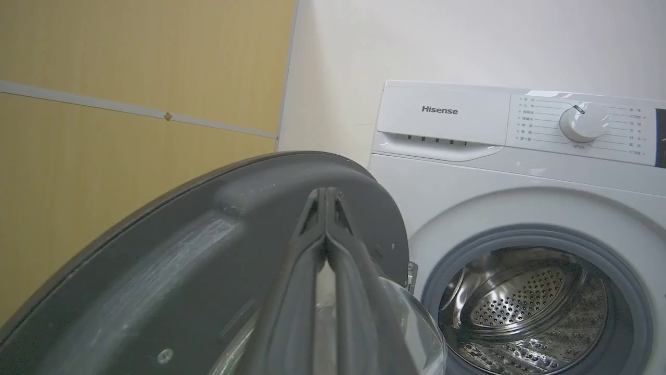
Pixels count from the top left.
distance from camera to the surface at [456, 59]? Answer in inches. 34.5in
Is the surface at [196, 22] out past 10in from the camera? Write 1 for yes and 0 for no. 1
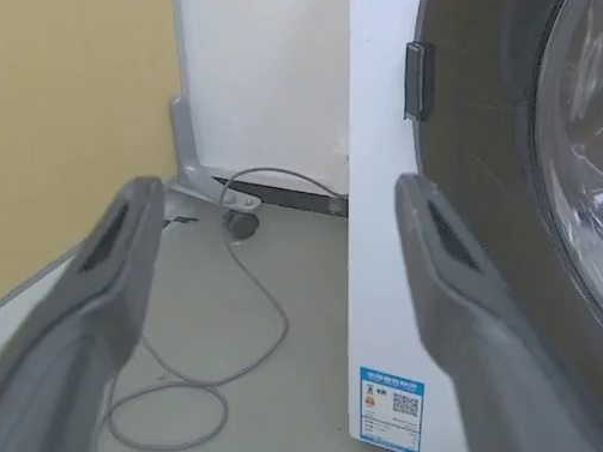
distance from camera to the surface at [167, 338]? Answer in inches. 36.9in
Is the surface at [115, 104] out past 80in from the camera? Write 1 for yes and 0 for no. 0
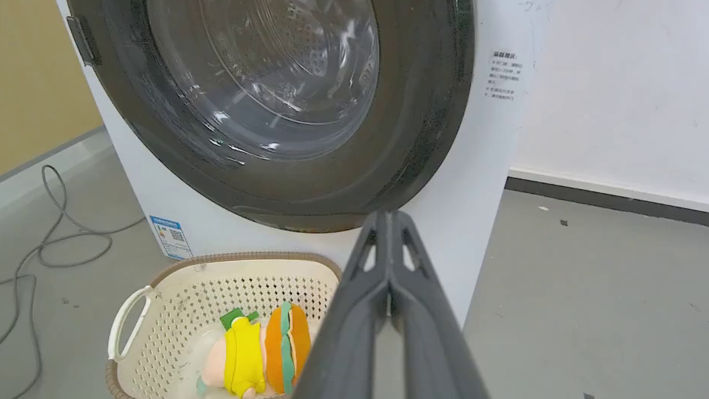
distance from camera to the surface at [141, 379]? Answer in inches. 20.1in
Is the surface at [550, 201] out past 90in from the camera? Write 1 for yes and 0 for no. 0
